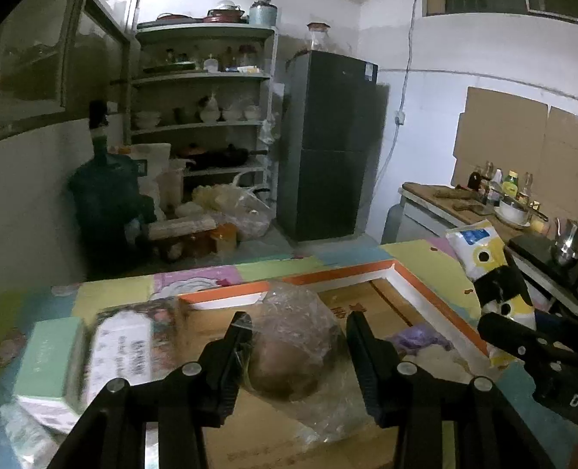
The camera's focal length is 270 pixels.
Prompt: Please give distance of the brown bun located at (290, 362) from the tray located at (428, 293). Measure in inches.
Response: 11.1 in.

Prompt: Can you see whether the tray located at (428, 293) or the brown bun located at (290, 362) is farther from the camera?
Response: The tray.

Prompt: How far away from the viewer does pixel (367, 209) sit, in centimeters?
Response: 230.0 cm.

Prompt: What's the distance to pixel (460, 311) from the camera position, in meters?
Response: 0.306 m.

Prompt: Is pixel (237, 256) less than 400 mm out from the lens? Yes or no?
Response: No.

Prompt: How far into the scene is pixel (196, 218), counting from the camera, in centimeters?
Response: 92.1 cm.

